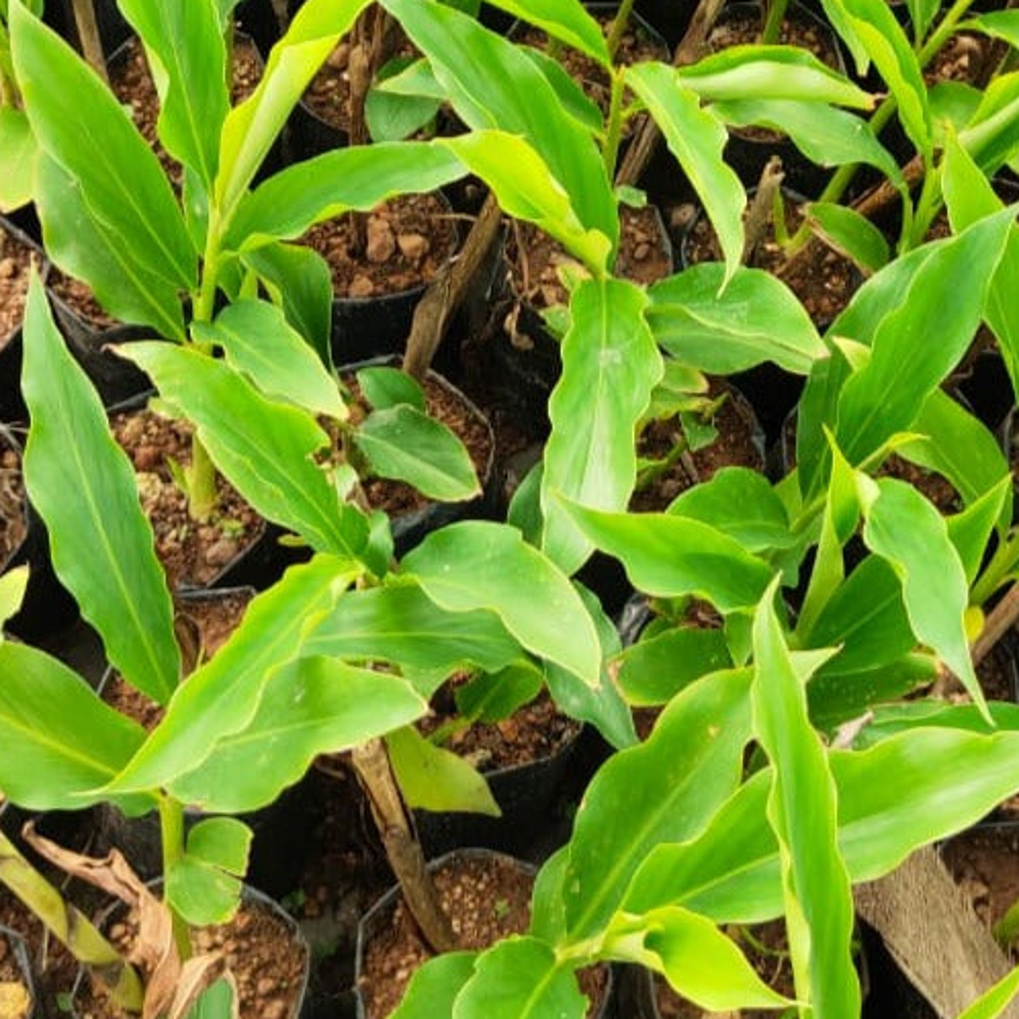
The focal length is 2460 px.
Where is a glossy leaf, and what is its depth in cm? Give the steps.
Position in the image: (93, 508)
Opposite edges: (33, 279), (154, 696)
Size in the image = √((154 − 33)² + (696 − 279)²) = 434 px
Real size ≈ 13.9 cm
Depth = focal length × real size ÷ size in the image = 2460 × 13.9 ÷ 434 = 78.8 cm
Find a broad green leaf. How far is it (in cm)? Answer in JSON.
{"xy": [815, 899], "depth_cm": 64.6}
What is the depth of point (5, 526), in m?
1.054
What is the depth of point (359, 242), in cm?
117.9
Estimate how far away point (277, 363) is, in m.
0.832
